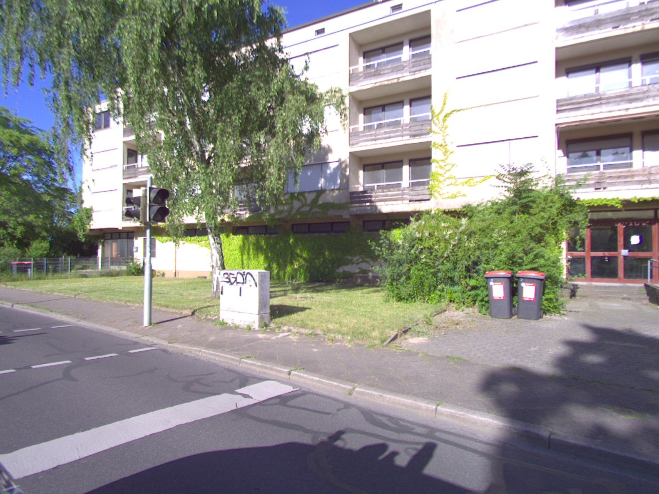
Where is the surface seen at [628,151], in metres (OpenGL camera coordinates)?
(11.78, 3.68, -17.09)

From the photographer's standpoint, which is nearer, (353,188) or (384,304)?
(384,304)

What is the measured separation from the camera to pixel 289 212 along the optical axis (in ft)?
69.1

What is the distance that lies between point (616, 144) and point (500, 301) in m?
10.7

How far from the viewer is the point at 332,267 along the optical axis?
69.8 ft

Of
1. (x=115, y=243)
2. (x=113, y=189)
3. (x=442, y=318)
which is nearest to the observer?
(x=442, y=318)

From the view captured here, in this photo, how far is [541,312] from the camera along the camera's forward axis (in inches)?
372

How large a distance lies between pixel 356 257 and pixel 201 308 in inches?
436

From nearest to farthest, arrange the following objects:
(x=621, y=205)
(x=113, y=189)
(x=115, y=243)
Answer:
(x=621, y=205) < (x=113, y=189) < (x=115, y=243)

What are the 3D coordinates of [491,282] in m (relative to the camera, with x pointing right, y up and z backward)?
(3.70, -0.79, -9.77)

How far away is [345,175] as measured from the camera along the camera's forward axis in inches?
776

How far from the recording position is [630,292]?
46.2 ft

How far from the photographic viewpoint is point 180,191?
12599mm

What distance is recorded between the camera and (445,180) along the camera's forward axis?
17.6m

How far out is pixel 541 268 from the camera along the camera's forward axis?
10.0 meters

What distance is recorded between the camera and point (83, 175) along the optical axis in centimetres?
2935

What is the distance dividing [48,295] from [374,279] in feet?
46.1

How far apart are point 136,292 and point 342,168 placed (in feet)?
34.4

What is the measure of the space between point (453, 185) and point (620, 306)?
7.16 m

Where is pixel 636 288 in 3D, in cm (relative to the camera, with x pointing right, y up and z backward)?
(1006, -133, -1426)

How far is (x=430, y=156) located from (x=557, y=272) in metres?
10.6

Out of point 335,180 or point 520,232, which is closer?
point 520,232

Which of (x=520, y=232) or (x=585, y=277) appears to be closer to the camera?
(x=585, y=277)
